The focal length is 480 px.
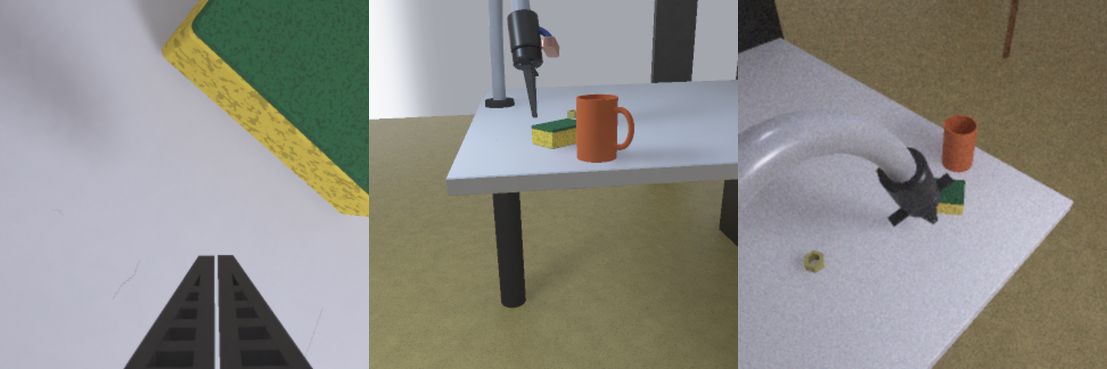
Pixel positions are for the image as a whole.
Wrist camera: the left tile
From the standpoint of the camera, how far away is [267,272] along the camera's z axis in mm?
185

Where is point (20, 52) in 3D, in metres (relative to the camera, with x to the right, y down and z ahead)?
(-0.051, -0.041, 0.155)

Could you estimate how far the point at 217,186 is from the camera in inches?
6.98

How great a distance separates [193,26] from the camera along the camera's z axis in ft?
0.452

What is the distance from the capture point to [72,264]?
6.34 inches

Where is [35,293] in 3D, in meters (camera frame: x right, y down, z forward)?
(-0.047, 0.035, 0.158)

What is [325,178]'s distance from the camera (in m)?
0.171

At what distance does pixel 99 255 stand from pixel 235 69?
75 mm

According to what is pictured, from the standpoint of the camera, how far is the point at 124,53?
0.166 m

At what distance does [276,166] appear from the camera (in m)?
0.185

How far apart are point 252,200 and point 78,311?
73 mm

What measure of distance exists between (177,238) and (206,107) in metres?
0.049

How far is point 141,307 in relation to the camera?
169 millimetres

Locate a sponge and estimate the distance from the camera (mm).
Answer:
(336, 90), 150 mm
